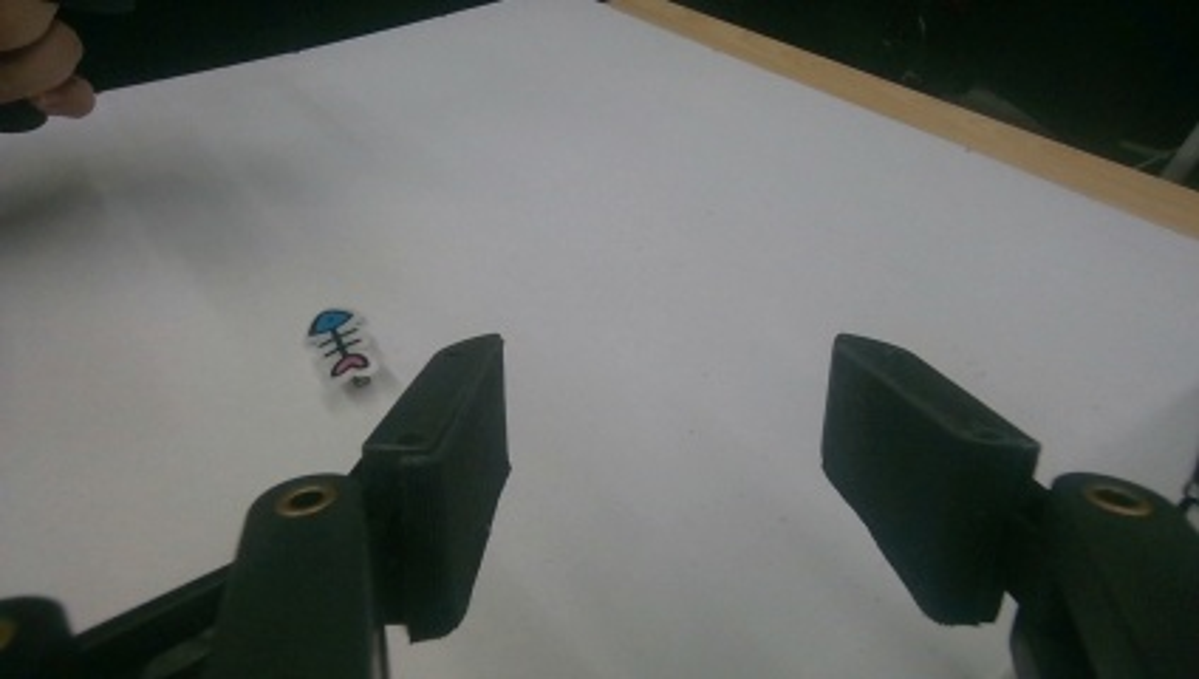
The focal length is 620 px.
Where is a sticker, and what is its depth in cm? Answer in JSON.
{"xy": [340, 340], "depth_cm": 24.6}
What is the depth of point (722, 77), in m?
0.442
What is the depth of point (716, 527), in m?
0.189
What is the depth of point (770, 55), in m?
0.491
